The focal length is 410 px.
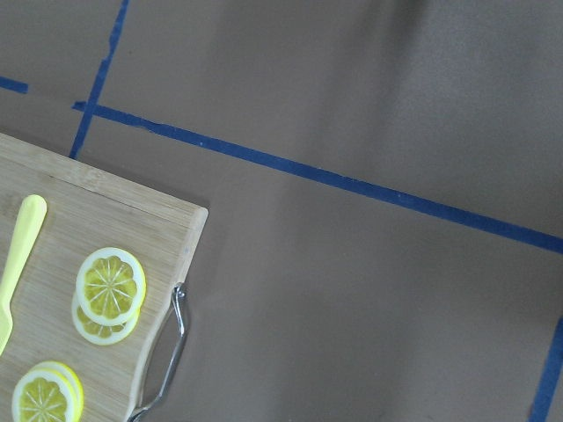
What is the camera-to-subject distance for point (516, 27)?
289 mm

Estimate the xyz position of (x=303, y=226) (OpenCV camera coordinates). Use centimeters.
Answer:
(1.6, 1.3, 30.9)

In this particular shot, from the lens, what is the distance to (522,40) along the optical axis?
0.288 metres

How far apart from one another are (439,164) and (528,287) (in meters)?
0.102

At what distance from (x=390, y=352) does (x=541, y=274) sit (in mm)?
114

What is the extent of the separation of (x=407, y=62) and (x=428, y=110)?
0.131ft

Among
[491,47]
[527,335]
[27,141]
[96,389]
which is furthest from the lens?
[27,141]

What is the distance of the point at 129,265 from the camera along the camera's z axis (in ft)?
1.026

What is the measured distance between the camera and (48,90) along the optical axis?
1.217ft

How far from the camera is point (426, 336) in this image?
284 mm

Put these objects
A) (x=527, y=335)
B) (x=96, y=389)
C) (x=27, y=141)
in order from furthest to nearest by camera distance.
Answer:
(x=27, y=141) → (x=96, y=389) → (x=527, y=335)

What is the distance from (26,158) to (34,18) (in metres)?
0.141

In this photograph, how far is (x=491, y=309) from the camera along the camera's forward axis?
27.6cm

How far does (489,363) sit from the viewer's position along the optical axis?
273mm

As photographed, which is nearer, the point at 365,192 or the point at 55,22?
the point at 365,192

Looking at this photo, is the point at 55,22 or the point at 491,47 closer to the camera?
the point at 491,47

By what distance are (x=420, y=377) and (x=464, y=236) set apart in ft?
0.337

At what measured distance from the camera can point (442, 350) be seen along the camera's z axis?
0.280m

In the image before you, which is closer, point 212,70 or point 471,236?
point 471,236

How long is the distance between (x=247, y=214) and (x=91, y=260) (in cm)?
12.8

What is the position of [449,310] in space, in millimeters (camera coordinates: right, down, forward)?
(115, 70, 282)

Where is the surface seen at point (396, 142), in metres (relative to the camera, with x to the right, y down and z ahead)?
(0.084, -0.049, 0.300)

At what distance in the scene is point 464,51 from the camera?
295 mm
